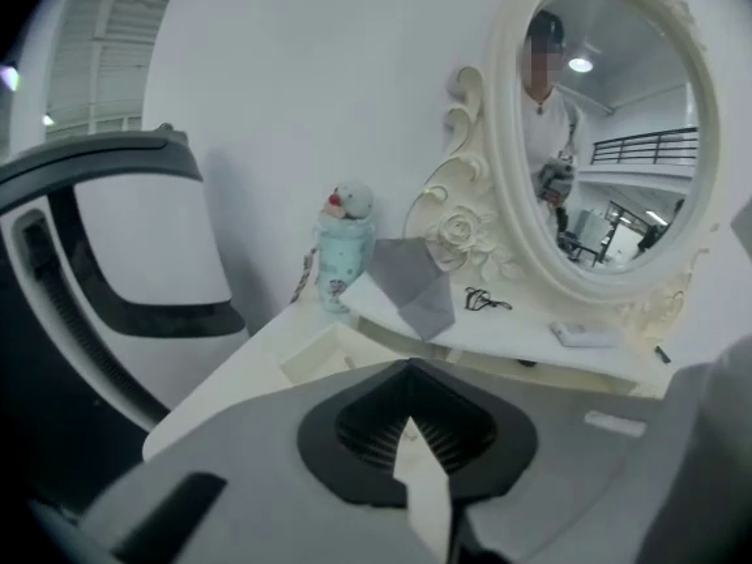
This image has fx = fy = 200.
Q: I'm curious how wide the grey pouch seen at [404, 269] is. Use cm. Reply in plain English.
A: Approximately 8.2 centimetres.
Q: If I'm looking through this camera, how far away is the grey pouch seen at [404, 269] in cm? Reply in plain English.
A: The depth is 28.7 centimetres.
